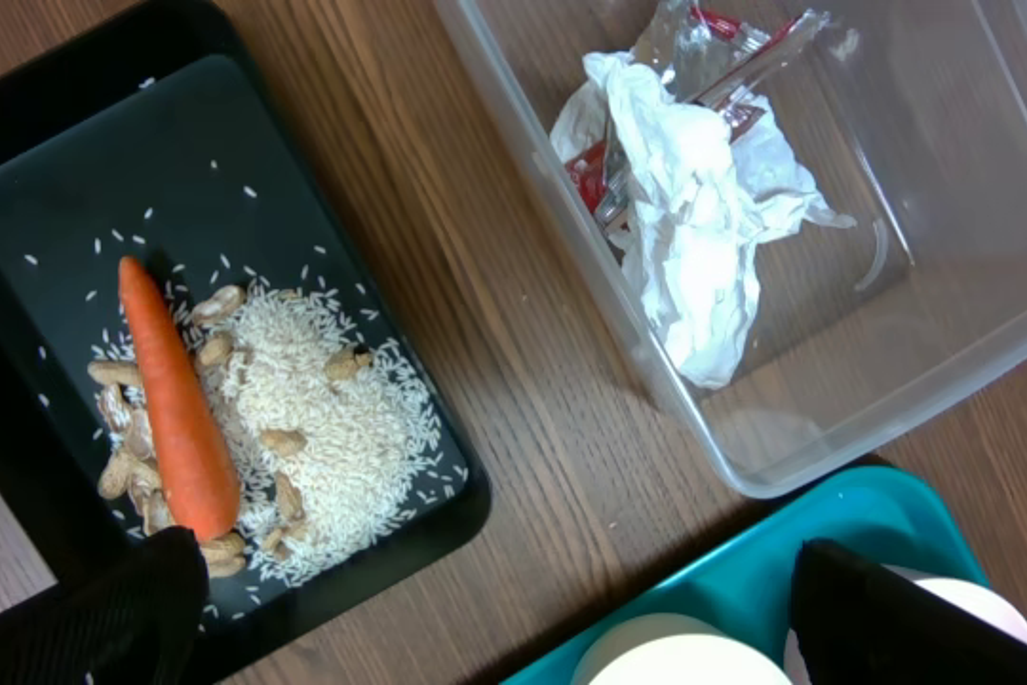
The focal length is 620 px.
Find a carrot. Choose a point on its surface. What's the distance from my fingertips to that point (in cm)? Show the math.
Where the fingertips would meet: pixel (494, 562), depth ≈ 9.5 cm
Carrot: pixel (200, 484), depth ≈ 27.9 cm
Forward = object depth - fingertip depth = 27.9 - 9.5 = 18.4 cm
Right of the fingertips ≈ -13.5 cm
Down from the fingertips ≈ 3.0 cm
Distance = sqrt(forward^2 + right^2 + down^2) = sqrt(18.4^2 + (-13.5)^2 + 3.0^2) = 23.0 cm
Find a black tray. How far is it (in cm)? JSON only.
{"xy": [35, 168], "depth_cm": 28.9}
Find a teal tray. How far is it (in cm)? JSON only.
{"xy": [871, 507], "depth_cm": 33.3}
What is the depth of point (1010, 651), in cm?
6.1
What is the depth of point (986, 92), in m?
0.25
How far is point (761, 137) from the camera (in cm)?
30.3
